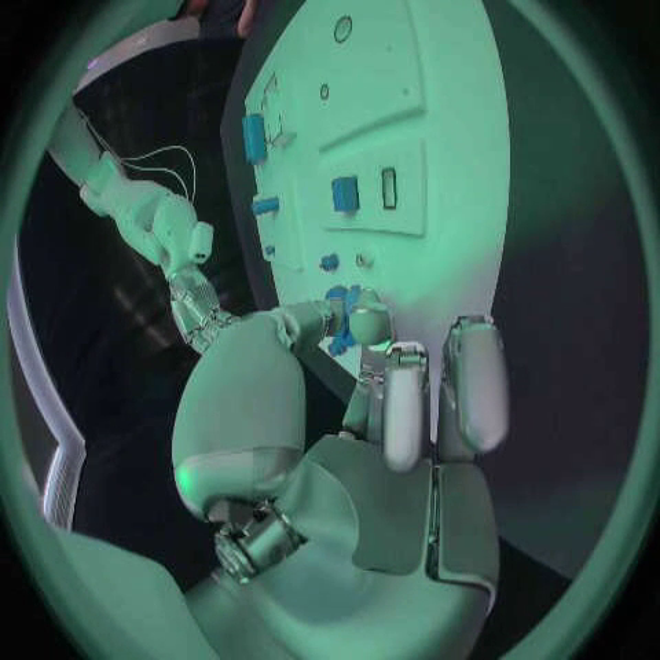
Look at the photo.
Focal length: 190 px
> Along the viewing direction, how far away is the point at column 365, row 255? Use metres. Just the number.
0.148
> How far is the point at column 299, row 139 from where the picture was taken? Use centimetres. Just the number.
17.0
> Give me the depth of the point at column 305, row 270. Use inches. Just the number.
10.2
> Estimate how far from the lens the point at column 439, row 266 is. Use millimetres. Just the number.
111
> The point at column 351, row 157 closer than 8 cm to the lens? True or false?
false
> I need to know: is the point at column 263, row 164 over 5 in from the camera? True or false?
true
